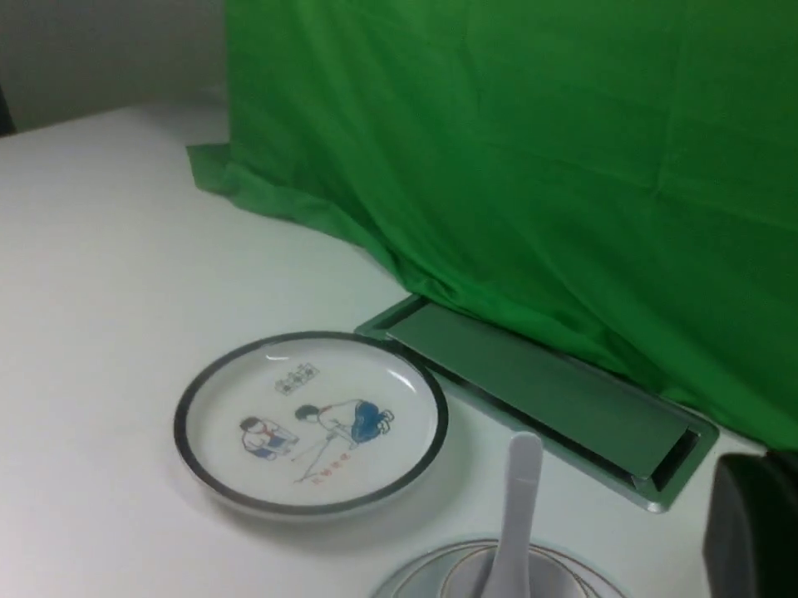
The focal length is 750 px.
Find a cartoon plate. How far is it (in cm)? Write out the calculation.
Position in the image: (313, 412)
Edges: (177, 447), (445, 402)
Size in the image = √((445 − 177)² + (447 − 402)²) = 272 px
Real size ≈ 18.6 cm
Distance = focal length × real size ÷ size in the image = 750 × 18.6 ÷ 272 = 51.3 cm
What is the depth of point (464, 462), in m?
0.556
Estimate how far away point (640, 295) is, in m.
0.625
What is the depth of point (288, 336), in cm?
61.1
